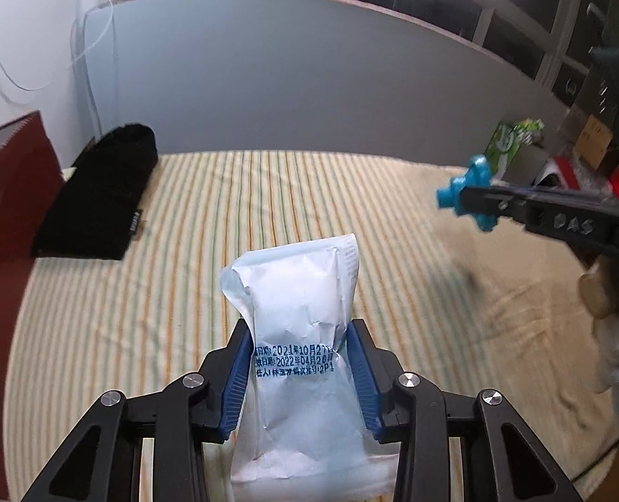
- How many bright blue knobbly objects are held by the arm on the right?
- Just one.
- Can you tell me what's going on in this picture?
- A gripper holds a white packet with dark blue printing above a striped cloth, while another arm on the right holds a bright blue object and a black fabric item lies on the left.
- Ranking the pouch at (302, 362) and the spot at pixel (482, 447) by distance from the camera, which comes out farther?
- the pouch at (302, 362)
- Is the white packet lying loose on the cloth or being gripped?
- The white packet is being gripped between two black and blue jaws.
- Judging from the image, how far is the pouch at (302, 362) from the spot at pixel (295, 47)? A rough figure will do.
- 60 centimeters
